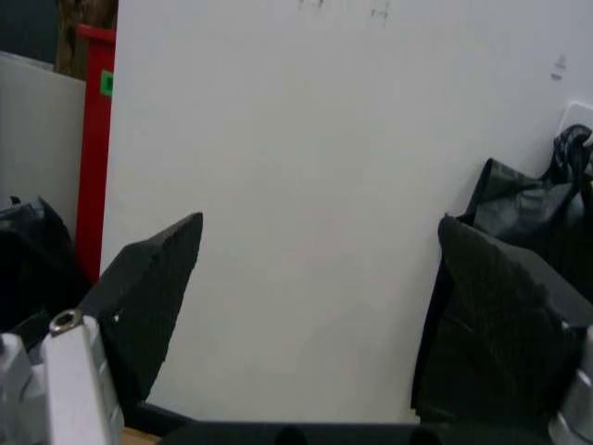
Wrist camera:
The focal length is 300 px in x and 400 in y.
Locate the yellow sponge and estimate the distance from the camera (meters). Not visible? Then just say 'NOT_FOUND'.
NOT_FOUND

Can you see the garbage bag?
yes

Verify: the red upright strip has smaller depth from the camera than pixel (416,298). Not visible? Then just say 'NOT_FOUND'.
no

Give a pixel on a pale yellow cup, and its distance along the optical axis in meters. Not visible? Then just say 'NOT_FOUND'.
NOT_FOUND

